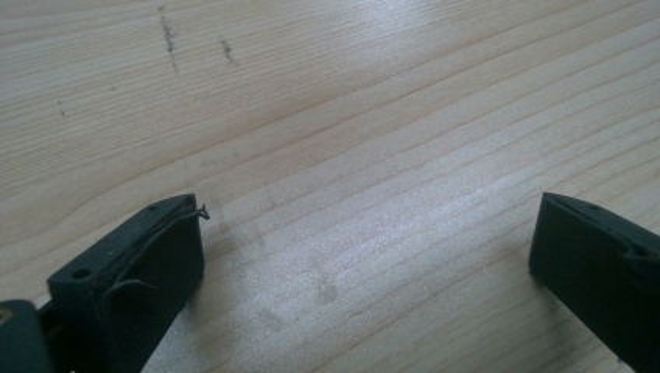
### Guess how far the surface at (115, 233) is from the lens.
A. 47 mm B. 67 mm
B. 67 mm

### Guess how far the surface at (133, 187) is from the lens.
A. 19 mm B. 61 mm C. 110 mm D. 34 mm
C. 110 mm

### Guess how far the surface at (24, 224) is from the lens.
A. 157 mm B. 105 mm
B. 105 mm

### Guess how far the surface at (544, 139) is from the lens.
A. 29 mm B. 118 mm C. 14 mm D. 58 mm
B. 118 mm

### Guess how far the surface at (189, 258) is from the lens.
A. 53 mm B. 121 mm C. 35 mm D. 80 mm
D. 80 mm

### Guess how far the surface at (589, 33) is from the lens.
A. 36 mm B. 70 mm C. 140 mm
C. 140 mm

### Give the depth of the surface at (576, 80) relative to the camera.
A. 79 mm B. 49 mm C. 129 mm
C. 129 mm

